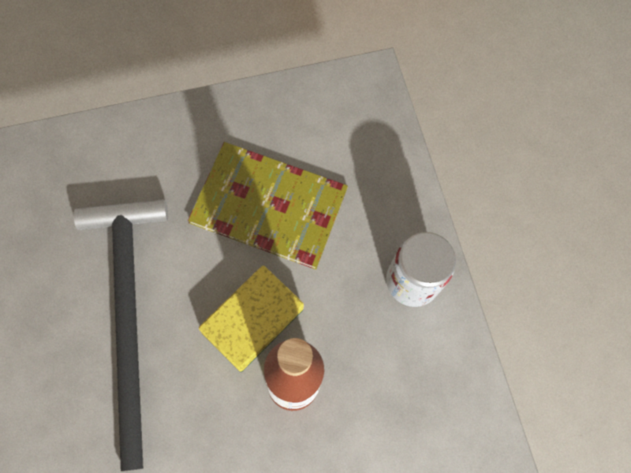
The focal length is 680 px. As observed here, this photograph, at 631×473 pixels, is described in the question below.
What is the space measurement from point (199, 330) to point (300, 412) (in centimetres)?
15.1

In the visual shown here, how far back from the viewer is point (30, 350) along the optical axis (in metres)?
0.803

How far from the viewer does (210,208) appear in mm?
857

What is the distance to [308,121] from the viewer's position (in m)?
0.913

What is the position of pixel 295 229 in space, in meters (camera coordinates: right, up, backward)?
(-0.025, 0.009, -0.853)

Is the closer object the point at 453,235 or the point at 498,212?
the point at 453,235

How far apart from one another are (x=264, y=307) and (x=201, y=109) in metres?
0.292

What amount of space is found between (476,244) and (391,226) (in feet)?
3.455

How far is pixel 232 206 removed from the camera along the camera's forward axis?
0.859 m

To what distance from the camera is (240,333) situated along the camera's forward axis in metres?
0.789

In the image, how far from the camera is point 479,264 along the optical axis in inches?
72.69

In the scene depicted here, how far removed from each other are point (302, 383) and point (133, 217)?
13.10 inches

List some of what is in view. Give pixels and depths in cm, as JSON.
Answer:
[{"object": "hammer", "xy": [125, 313], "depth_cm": 79.6}, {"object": "jar", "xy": [420, 269], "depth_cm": 74.8}, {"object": "sponge", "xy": [252, 318], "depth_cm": 79.5}, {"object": "book", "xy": [268, 205], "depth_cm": 86.1}]

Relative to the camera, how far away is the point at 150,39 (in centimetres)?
202.9

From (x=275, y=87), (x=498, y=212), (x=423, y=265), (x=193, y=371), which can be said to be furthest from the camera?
(x=498, y=212)

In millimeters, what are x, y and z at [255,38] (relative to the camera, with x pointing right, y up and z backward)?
(-182, 597, -2045)

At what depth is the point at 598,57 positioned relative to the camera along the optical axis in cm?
207.0

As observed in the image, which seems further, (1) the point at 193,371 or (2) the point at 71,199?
(2) the point at 71,199
